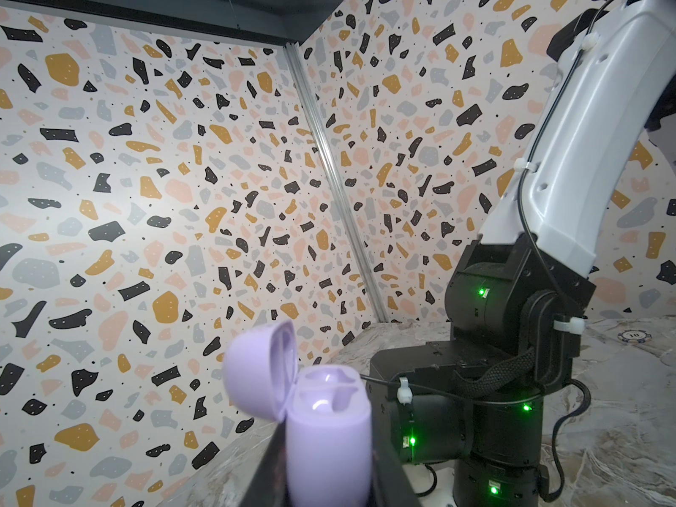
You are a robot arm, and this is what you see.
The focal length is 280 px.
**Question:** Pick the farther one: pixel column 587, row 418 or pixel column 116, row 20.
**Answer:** pixel column 116, row 20

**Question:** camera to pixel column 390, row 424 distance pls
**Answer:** 18.5 cm

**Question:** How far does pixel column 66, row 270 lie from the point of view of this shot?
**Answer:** 51.2 cm

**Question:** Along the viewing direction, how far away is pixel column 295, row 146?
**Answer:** 94.0 cm

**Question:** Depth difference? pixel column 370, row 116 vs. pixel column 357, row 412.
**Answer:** 82.7 cm

